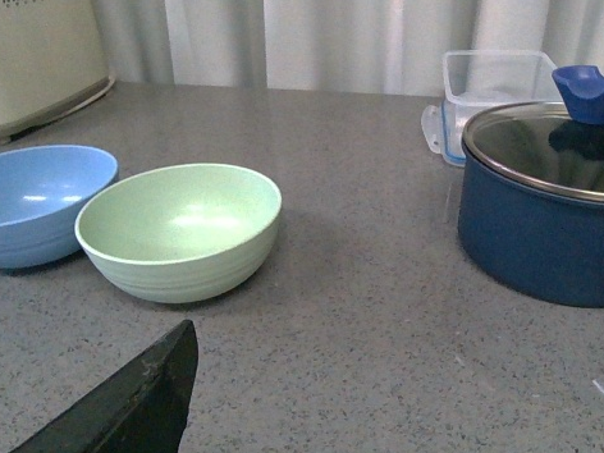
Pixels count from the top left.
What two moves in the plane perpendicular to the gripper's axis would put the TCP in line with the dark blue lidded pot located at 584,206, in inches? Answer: right: 5, down: 3
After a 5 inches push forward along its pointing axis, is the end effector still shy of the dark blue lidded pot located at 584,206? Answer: Yes
